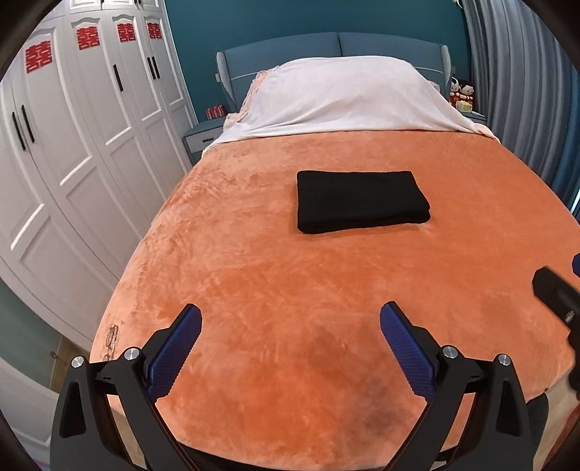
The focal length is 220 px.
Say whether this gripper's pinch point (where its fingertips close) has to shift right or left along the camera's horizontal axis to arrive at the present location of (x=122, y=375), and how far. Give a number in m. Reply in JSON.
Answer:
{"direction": "left", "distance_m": 0.058}

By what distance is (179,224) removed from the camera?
590 millimetres

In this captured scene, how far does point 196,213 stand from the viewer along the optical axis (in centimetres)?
61.0

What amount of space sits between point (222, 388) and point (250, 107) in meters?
1.431

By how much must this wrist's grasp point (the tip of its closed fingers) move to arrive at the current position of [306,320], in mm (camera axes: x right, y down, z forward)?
(24, 86, 212)

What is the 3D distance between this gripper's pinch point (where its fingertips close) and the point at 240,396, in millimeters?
233

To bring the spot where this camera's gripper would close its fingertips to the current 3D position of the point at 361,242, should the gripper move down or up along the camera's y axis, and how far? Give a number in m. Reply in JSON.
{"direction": "up", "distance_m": 0.037}

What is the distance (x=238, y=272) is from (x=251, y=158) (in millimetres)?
574

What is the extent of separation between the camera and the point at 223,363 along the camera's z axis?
299mm

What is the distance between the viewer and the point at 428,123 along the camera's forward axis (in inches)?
34.80

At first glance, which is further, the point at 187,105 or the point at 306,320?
the point at 187,105

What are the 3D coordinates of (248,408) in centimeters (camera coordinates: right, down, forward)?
(-5.9, 22.6, 24.6)

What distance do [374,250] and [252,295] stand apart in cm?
24.7

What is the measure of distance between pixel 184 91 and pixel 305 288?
2.188 metres

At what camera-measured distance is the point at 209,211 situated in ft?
1.992

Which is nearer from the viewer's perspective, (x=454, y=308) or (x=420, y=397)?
(x=420, y=397)

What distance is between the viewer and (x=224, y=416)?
23.8cm

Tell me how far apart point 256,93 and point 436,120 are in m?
1.083

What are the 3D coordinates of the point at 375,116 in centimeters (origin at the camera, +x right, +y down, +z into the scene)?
(40.2, -61.4, 91.2)

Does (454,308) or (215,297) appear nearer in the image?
(454,308)

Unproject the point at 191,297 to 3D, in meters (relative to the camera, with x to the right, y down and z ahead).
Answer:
(-0.196, 0.106, 0.400)

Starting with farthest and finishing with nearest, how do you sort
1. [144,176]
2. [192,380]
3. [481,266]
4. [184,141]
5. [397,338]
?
[184,141] → [144,176] → [481,266] → [192,380] → [397,338]

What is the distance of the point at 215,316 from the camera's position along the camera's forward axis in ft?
1.199

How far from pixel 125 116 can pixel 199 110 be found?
96.4 cm

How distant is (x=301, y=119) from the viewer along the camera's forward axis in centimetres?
100.5

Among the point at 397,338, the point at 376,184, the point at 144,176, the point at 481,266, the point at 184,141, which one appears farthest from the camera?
the point at 184,141

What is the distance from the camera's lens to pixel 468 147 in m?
0.754
